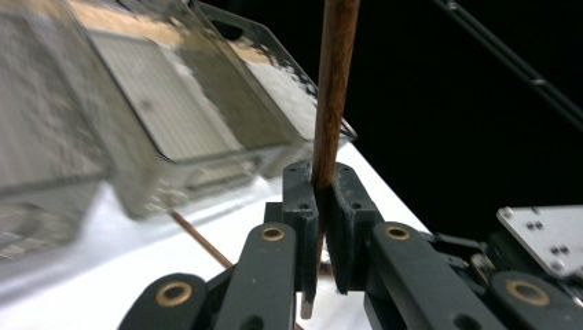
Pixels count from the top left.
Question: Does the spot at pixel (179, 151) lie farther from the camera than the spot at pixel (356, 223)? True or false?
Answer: True.

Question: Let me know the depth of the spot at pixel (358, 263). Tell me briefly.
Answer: Approximately 77 mm.

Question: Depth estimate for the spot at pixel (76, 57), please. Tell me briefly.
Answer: 235 mm or so.

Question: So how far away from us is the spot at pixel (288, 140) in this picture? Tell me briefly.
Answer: Looks like 333 mm.

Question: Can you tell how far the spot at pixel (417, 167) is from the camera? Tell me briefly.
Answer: About 1174 mm from the camera.

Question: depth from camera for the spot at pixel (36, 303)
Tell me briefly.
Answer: Estimated at 171 mm.

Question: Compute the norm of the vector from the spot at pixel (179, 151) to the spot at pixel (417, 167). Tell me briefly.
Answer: About 1058 mm, straight-line.

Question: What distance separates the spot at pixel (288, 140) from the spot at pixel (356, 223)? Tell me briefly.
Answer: It's about 262 mm.

